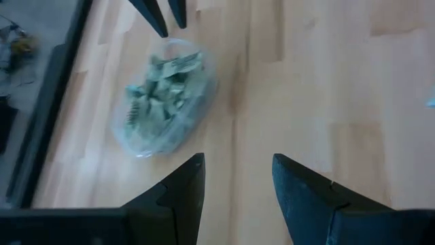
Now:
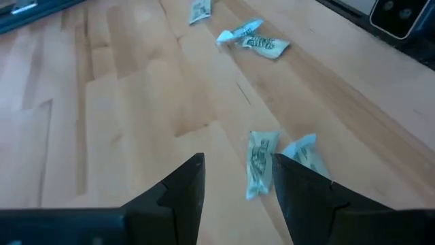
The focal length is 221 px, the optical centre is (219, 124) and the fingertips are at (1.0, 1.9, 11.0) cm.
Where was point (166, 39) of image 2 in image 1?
out of view
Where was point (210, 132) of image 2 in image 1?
[412, 40]
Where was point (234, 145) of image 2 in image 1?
out of view
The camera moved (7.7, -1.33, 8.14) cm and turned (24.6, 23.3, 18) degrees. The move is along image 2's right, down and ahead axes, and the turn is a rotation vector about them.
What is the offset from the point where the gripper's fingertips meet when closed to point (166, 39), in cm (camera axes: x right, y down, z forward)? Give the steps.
Same point in image 1: out of view, so can't triangulate
Depth ≈ 30.2 cm
Right of the camera = (x − centre x) × depth ÷ focal length = (166 − 219) × 30.2 ÷ 221 = -7.2 cm
Down from the camera = (y − centre y) × depth ÷ focal length = (39 − 124) × 30.2 ÷ 221 = -11.6 cm
From the fingertips = (right, down, depth) − fingertips = (-7.2, -11.6, 30.2) − (1.0, 1.9, 11.0) = (-8.2, -13.5, 19.2) cm
Between the fingers? no
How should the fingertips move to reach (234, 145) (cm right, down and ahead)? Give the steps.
Same point in image 1: out of view, so can't triangulate
Depth ≈ 18.6 cm
Right of the camera = (x − centre x) × depth ÷ focal length = (234 − 219) × 18.6 ÷ 221 = 1.3 cm
Down from the camera = (y − centre y) × depth ÷ focal length = (145 − 124) × 18.6 ÷ 221 = 1.8 cm
From the fingertips = (right, down, depth) − fingertips = (1.3, 1.8, 18.6) − (1.0, 1.9, 11.0) = (0.3, -0.1, 7.6) cm
Between the fingers? no
